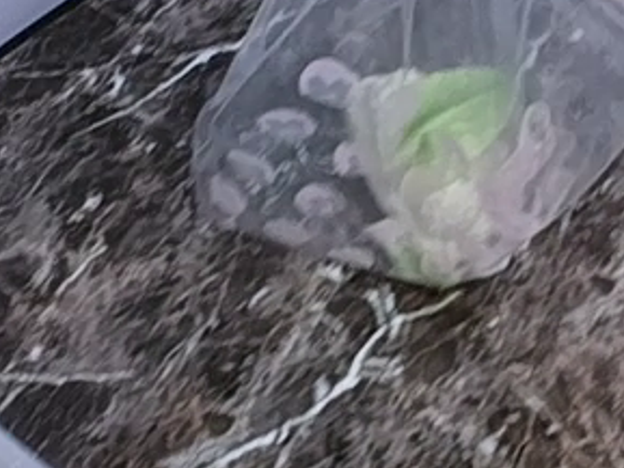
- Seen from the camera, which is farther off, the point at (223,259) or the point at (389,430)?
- The point at (223,259), I'd say.
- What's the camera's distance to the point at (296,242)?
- Depth: 43.9 centimeters.
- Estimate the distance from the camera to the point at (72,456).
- About 38.0 centimeters from the camera.
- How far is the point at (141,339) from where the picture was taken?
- Somewhere near 42.0 centimeters.
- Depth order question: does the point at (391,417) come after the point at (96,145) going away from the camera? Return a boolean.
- false
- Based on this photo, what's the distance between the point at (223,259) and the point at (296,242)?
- Around 4.7 centimeters.
